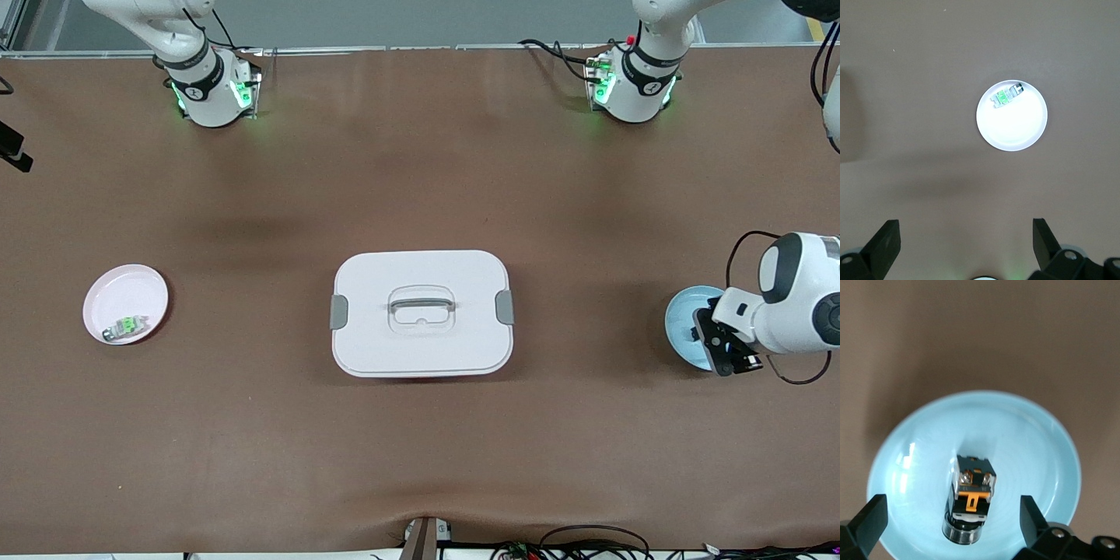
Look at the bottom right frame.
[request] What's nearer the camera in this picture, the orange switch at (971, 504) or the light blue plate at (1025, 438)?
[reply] That's the orange switch.
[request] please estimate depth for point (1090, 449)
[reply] About 22.2 centimeters from the camera.
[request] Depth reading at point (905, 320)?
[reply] Close to 16.7 centimeters.
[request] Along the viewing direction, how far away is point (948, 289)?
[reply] Close to 16.7 centimeters.
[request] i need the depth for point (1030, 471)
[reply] Depth: 20.7 centimeters.
